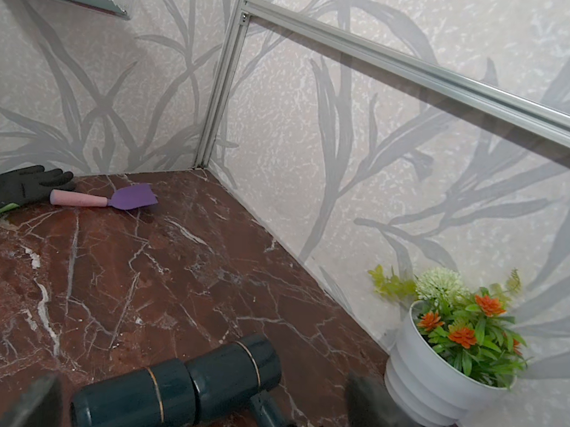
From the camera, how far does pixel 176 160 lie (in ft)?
3.132

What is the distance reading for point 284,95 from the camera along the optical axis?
801 mm

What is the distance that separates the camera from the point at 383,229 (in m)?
0.692

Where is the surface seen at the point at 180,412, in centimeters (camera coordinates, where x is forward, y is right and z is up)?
(37.8, -10.9, -18.9)

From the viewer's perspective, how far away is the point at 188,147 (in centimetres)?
95.6

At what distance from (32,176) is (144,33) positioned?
1.187 feet

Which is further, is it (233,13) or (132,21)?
(233,13)

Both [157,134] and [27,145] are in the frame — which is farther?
[157,134]

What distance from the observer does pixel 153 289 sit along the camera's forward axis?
0.554 m

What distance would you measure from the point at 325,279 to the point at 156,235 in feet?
1.124

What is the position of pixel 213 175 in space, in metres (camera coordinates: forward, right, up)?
(0.928, -0.190, 0.092)

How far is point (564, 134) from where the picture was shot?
0.500 m

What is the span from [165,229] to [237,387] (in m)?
0.341

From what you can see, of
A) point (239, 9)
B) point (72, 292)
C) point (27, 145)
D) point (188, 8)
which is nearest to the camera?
point (72, 292)

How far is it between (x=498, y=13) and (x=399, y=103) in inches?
6.31

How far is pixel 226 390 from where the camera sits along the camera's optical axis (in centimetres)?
42.1

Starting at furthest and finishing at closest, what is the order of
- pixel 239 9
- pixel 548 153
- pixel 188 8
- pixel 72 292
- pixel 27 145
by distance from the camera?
1. pixel 239 9
2. pixel 188 8
3. pixel 27 145
4. pixel 548 153
5. pixel 72 292

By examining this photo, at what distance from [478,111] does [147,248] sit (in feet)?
1.778

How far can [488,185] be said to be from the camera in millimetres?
587

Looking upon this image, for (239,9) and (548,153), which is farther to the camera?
(239,9)

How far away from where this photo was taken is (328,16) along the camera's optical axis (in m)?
0.713

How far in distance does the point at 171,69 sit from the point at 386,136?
48.5cm

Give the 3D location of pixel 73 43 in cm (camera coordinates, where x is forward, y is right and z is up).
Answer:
(62.9, -41.2, 31.2)
